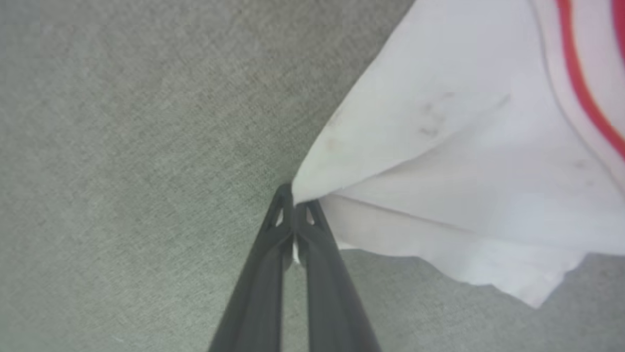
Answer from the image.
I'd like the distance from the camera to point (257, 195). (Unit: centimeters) around 10.5 centimeters
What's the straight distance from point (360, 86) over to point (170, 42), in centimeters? around 7.1 centimeters
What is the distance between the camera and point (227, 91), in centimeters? around 9.4 centimeters
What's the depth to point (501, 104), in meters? around 0.086 meters
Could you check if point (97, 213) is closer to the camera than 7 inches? yes
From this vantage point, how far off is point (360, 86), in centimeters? around 8.8 centimeters
